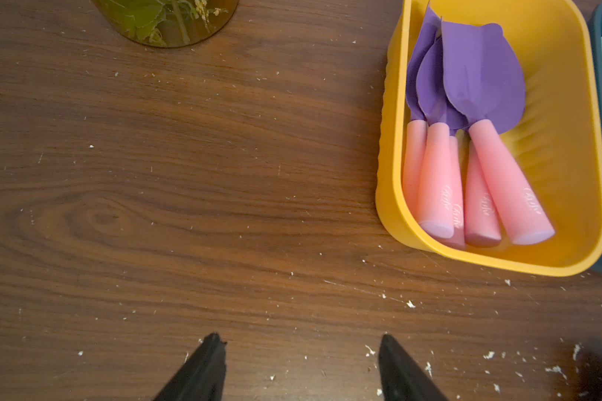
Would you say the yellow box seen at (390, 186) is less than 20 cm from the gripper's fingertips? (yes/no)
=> Yes
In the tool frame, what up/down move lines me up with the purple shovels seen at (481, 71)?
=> Up by 7.4 cm
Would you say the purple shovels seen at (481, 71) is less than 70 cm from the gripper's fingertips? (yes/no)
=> Yes
